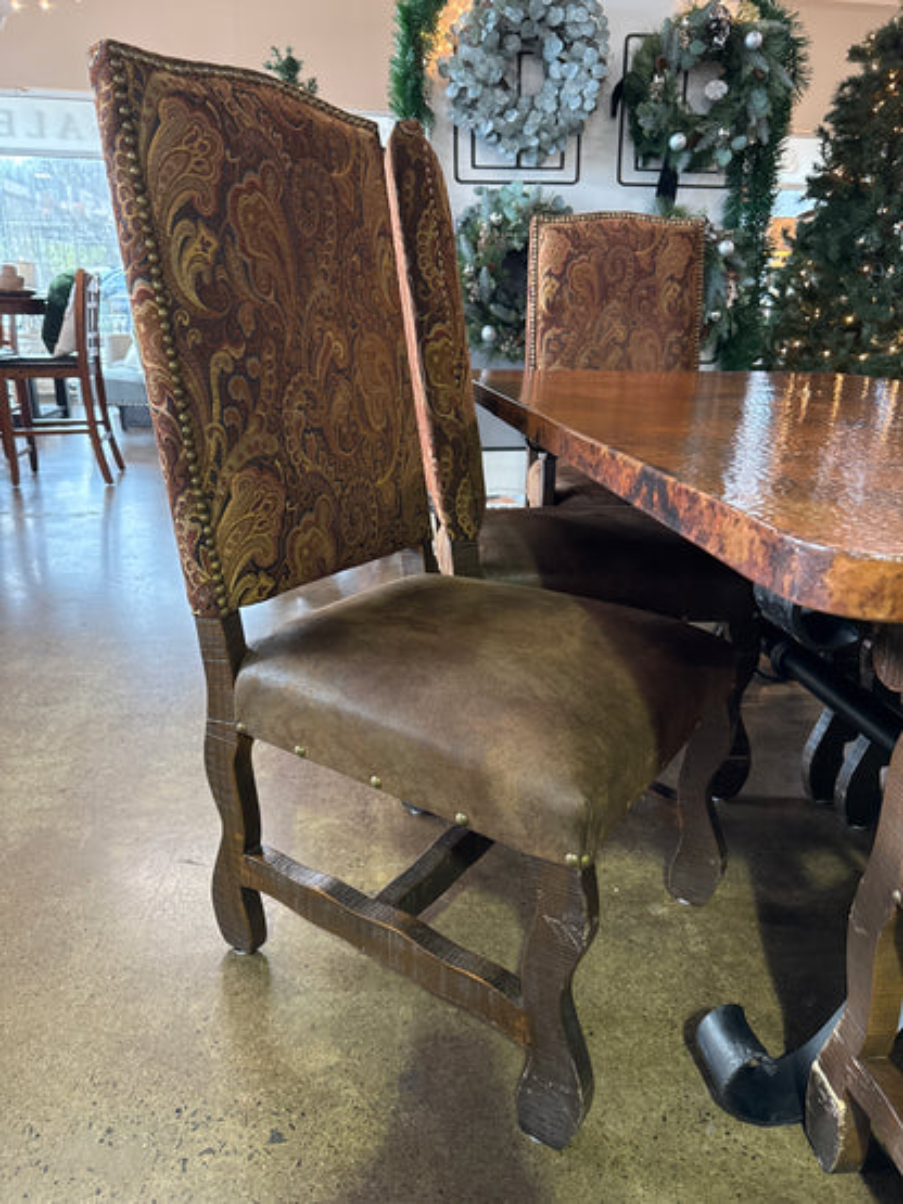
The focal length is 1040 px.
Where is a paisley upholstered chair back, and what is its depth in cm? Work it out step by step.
Position in the image: (261, 324)
Edge pixels: (205, 68), (318, 575)
Apparent size = √((318 - 205)² + (575 - 68)²) = 519 px
Physical size ≈ 62.0 cm
Depth = focal length × physical size / apparent size = 1040 × 62.0 / 519 = 124.2 cm
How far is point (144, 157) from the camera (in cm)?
111.4
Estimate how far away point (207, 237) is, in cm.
117.3
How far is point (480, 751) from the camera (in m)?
1.079
